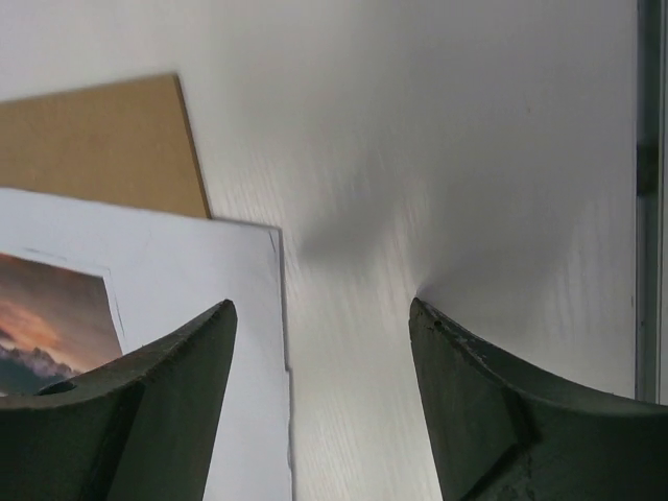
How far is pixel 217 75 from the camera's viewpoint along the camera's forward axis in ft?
0.474

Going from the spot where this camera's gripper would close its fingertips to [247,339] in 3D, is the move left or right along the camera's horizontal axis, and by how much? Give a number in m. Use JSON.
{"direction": "left", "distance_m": 0.036}

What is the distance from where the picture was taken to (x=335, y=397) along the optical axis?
18.4 centimetres

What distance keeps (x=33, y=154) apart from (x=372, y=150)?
169 millimetres

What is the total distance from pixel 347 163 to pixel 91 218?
0.446 ft

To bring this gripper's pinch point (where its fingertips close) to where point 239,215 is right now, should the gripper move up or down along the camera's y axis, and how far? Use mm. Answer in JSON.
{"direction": "up", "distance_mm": 36}

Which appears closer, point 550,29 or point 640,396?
point 550,29

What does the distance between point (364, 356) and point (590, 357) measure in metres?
0.081

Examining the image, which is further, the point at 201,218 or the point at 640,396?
the point at 201,218

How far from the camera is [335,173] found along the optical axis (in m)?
0.143

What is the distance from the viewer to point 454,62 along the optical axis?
116 mm

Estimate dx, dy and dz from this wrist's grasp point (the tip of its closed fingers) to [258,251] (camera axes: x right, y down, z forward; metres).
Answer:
(-0.027, -0.021, 0.019)

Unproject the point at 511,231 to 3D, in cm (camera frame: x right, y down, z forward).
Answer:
(5.6, -0.7, 12.9)

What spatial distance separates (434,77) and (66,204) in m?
0.183

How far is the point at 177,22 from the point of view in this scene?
0.142m

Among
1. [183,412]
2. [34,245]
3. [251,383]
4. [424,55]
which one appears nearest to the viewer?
[183,412]

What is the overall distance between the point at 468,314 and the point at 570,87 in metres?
0.078

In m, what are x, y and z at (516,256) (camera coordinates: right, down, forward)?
(0.059, 0.001, 0.132)

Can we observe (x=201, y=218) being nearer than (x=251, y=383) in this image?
Yes

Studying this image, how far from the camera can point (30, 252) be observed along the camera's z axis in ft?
0.745

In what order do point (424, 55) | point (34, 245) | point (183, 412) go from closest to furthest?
point (183, 412) < point (424, 55) < point (34, 245)

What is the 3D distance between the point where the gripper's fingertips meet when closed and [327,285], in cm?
1.5

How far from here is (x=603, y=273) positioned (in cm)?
12.4

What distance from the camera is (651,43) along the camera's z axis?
0.100 m

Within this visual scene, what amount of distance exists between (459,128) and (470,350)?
0.216 feet

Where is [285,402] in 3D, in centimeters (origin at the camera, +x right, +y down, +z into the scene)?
(-2.4, 7.2, 19.8)

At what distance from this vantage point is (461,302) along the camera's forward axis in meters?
0.145
